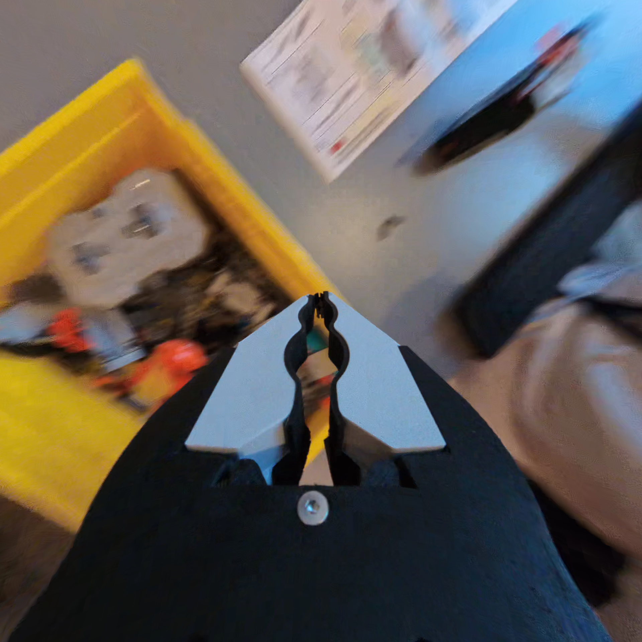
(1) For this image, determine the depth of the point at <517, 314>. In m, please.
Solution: 0.35 metres.
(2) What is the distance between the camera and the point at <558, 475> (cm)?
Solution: 36 centimetres.
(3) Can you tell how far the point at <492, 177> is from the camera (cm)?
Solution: 33 centimetres.
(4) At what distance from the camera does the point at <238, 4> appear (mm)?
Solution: 231 millimetres.
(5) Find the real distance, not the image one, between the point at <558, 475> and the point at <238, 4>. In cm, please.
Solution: 63 centimetres.
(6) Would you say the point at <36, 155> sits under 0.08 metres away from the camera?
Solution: No.
